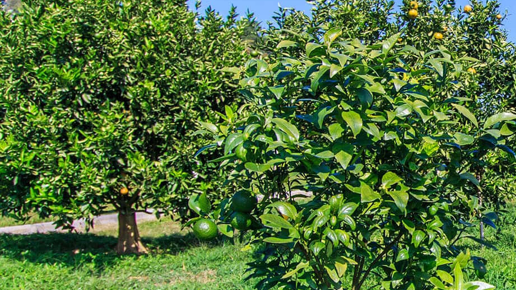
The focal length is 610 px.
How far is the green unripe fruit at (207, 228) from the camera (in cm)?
217.2
